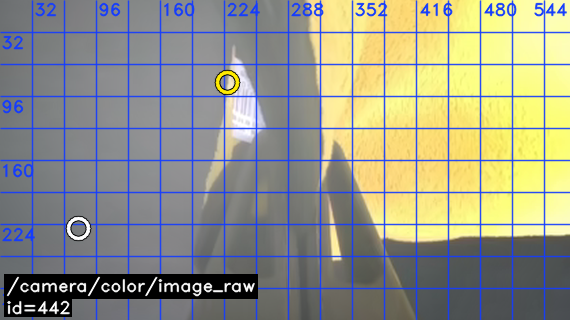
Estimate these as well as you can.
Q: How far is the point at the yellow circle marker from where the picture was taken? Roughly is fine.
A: Around 0.16 m.
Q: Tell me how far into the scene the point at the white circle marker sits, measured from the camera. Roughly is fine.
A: I'd estimate 0.17 m.
